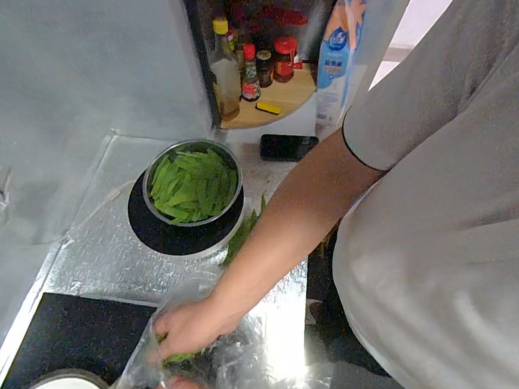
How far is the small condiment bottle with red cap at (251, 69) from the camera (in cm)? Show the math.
Opposite edges: (251, 43), (251, 101)
Actual size ≈ 16.2 cm
Size in pixels = 101 - 43 = 58 px
Focal length ≈ 250 px
Depth = focal length · actual size / size in pixels = 250 · 16.2 / 58 = 69.8 cm
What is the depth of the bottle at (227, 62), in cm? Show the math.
Opposite edges: (215, 18), (233, 118)
Actual size ≈ 25.4 cm
Size in pixels = √((233 - 215)² + (118 - 18)²) = 102 px
Depth = focal length · actual size / size in pixels = 250 · 25.4 / 102 = 62.3 cm
